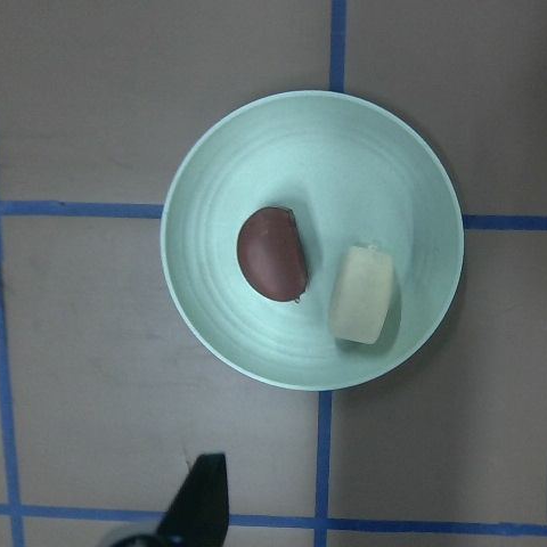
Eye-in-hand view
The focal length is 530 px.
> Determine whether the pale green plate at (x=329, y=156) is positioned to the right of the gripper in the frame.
no
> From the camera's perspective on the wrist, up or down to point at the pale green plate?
up
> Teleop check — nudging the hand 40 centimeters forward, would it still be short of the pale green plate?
no
